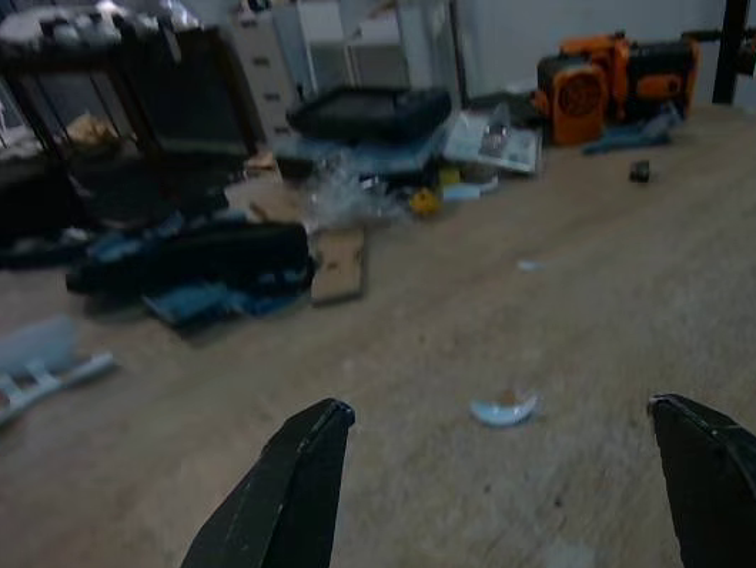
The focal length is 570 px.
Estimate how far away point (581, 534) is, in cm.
26.6
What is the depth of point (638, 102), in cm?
71.1
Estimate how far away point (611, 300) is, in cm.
41.8
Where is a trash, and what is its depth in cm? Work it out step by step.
Position in the image: (509, 410)
Endpoints: (477, 417), (536, 401)
Apparent size = sqrt((536 - 477)**2 + (417 - 401)**2) = 61 px
Real size ~ 3.6 cm
Distance from the camera = focal length * real size / apparent size = 570 * 3.6 / 61 = 33.6 cm
